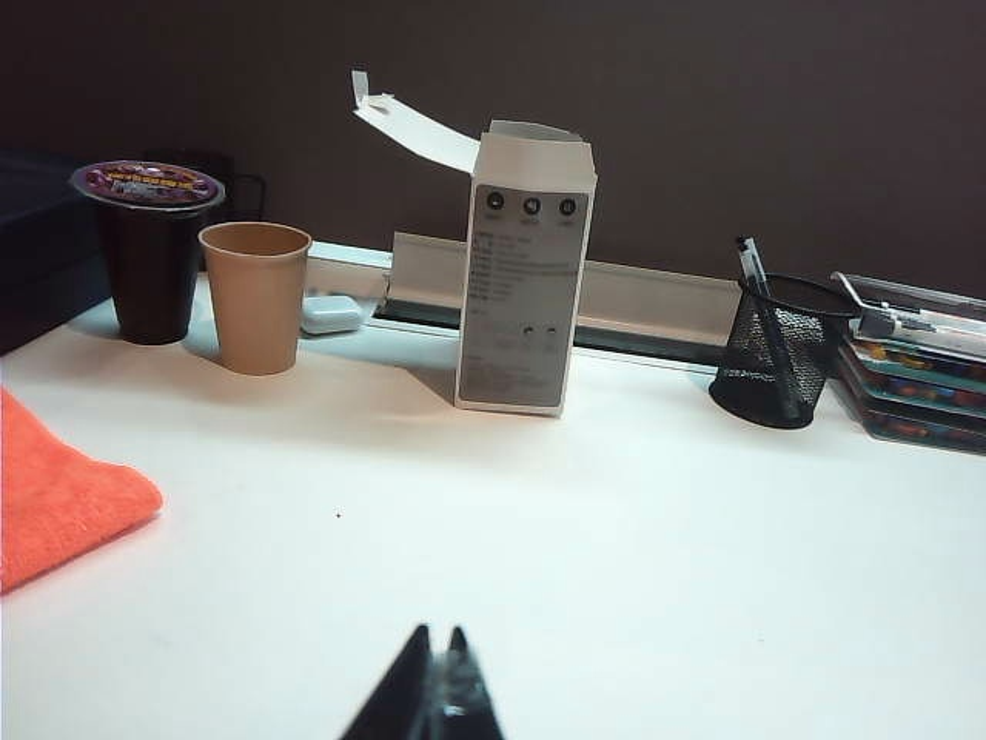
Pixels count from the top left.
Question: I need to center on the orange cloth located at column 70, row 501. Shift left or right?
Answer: left

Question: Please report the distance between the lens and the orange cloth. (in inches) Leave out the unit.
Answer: 13.2

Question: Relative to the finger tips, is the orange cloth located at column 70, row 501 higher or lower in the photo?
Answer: higher

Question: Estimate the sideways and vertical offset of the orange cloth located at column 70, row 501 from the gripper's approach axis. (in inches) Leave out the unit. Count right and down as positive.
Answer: -7.9, 5.4

